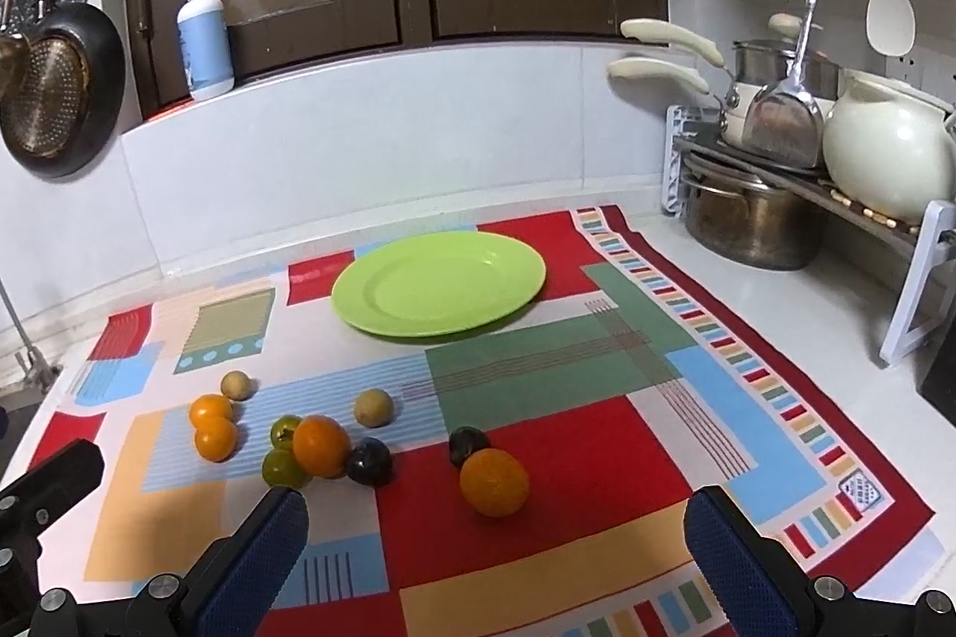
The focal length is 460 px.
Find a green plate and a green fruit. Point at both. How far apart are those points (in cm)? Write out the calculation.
Green plate: at (437, 284), depth ≈ 46.6 cm
Green fruit: at (279, 470), depth ≈ 26.0 cm
Difference across the image ≈ 16.1 cm
Depth difference = 46.6 - 26.0 = 20.6 cm
Distance = √(difference across the image² + depth difference²) = √(16.1² + 20.6²) = 26.1 cm
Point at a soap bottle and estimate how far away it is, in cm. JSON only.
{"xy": [200, 18], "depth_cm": 33.0}
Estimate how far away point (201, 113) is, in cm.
39.4
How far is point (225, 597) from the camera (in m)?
0.063
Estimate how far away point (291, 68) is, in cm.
45.0
